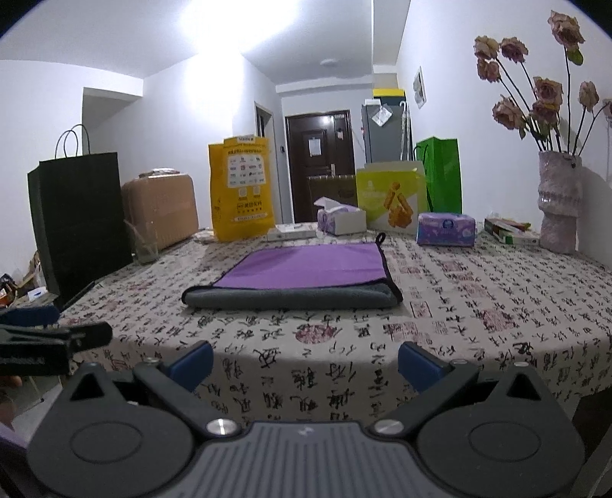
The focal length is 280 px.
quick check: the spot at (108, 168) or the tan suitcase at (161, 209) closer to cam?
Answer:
The spot at (108, 168).
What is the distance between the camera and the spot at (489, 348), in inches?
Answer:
About 9.0 in.
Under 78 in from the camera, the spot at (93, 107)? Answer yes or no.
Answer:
No.
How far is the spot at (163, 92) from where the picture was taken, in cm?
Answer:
About 274.0 cm.
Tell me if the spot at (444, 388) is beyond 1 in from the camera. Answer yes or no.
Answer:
Yes.
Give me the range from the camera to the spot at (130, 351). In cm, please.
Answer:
About 30.1 cm.
